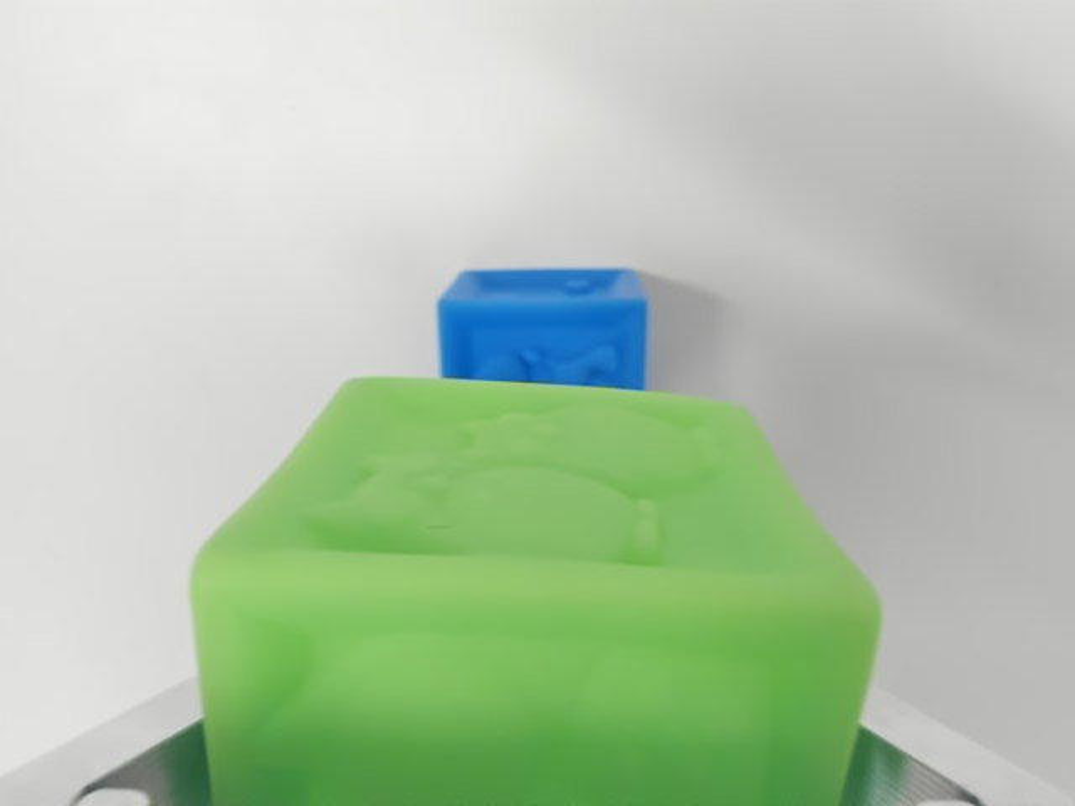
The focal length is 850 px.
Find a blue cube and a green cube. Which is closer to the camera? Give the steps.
Blue cube: at (540, 326), depth ≈ 22.3 cm
Green cube: at (498, 595), depth ≈ 7.0 cm
Depths: 7.0 < 22.3
Closer to the camera: green cube
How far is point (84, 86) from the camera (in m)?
0.254
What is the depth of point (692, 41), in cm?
24.8
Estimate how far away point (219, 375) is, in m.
0.276
